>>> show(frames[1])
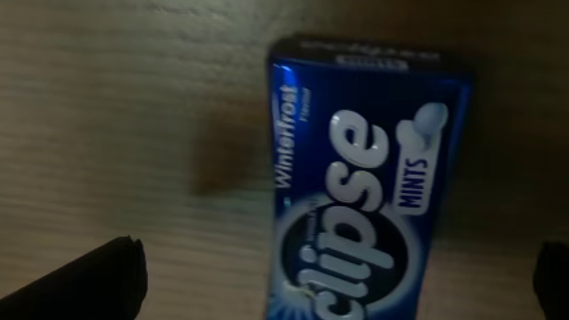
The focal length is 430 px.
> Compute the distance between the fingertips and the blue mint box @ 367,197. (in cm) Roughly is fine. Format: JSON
{"result_cm": 2}
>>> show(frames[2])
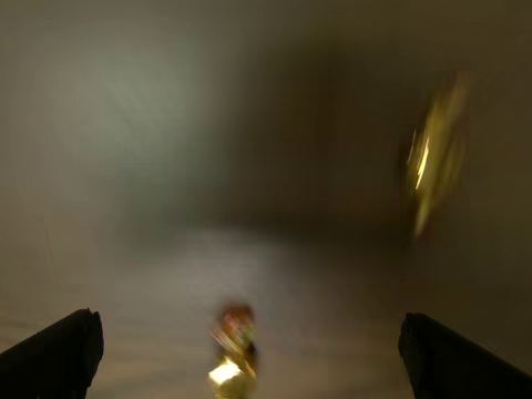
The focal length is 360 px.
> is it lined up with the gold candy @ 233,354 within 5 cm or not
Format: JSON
{"result": false}
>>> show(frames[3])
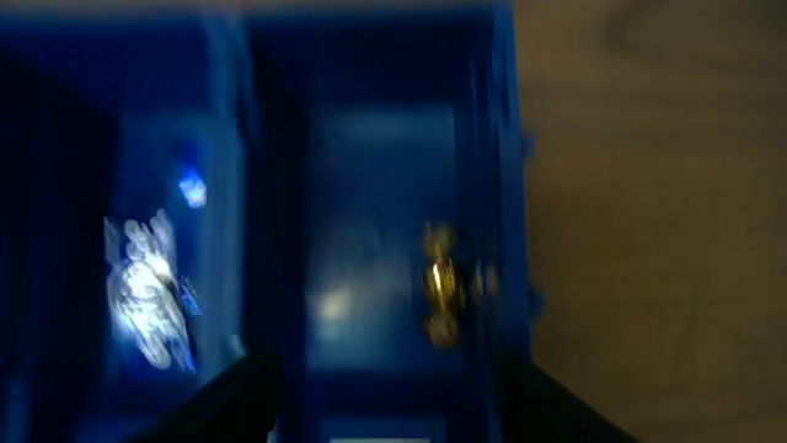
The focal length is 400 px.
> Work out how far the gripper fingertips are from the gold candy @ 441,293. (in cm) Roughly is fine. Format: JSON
{"result_cm": 9}
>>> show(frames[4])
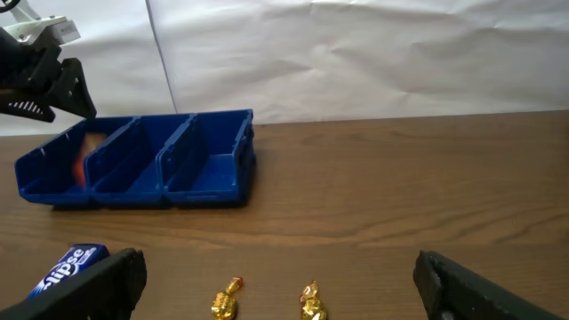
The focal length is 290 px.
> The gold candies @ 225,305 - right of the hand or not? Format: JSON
{"result": false}
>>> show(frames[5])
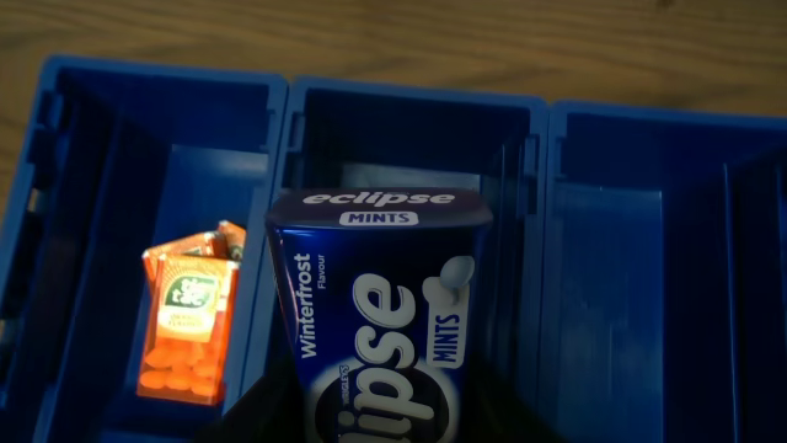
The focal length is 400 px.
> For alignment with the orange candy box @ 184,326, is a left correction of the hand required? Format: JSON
{"result": true}
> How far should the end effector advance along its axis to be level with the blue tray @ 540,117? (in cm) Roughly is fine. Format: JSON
{"result_cm": 8}
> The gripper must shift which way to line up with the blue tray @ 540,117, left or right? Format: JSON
{"result": "right"}
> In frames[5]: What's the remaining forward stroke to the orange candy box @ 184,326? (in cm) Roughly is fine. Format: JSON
{"result_cm": 5}
